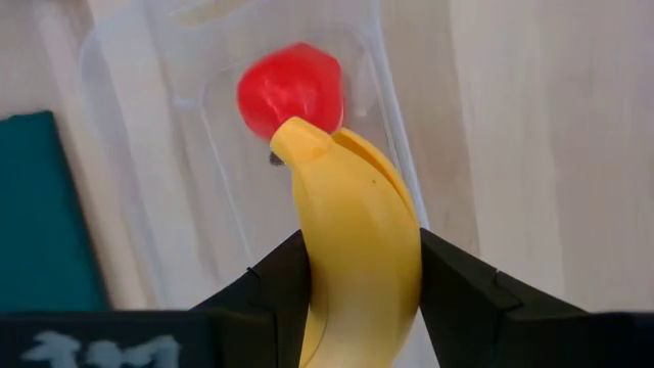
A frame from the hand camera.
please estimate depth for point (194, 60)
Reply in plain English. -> In camera coordinates, point (194, 60) has a depth of 9.4 inches.
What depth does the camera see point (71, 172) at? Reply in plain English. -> Judging by eye, point (71, 172) is 10.3 inches from the camera.
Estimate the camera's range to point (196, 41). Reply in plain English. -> The estimated depth of point (196, 41) from the camera is 9.3 inches.
